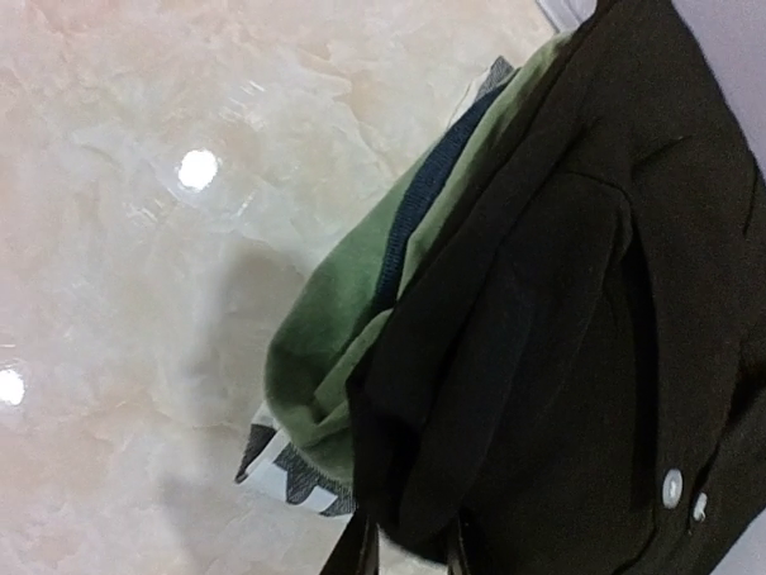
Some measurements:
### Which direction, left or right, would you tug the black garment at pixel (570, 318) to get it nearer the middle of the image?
left

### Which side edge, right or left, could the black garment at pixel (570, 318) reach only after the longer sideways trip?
left

